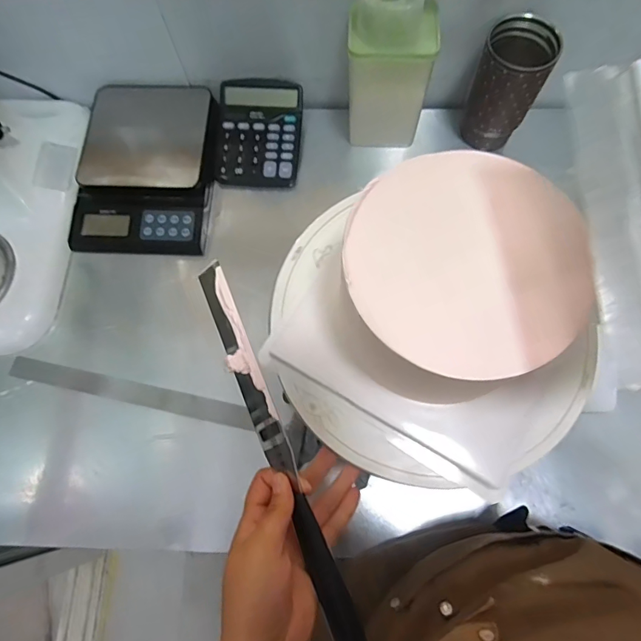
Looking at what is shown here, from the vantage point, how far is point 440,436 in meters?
0.379

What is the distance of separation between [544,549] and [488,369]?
17.8 cm

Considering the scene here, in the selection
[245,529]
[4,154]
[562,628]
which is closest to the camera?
[562,628]

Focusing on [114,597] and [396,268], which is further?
[114,597]

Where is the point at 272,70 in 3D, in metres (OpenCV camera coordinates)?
(-0.066, -0.346, 0.620)

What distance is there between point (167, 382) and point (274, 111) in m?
0.548

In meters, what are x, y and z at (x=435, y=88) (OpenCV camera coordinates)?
(0.167, -0.337, 0.653)

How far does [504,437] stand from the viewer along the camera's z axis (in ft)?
1.217

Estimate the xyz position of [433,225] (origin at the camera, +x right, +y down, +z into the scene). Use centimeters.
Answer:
(7.7, -6.5, 30.6)

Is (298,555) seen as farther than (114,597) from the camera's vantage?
No

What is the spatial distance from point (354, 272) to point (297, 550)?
0.218 m

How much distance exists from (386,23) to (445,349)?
15.26 inches

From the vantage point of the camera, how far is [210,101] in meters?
0.640

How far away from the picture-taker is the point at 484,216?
300mm

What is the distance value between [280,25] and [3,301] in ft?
1.607

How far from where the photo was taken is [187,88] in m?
0.649

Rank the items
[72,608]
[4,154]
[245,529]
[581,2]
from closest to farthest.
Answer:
1. [245,529]
2. [581,2]
3. [4,154]
4. [72,608]

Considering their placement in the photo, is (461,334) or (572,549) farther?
(572,549)

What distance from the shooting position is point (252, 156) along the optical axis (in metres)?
0.627

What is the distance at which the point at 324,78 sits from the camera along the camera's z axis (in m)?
0.622

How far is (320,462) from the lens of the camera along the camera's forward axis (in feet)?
1.263

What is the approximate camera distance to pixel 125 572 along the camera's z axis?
3.983 ft

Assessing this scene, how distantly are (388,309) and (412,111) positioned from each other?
405 millimetres
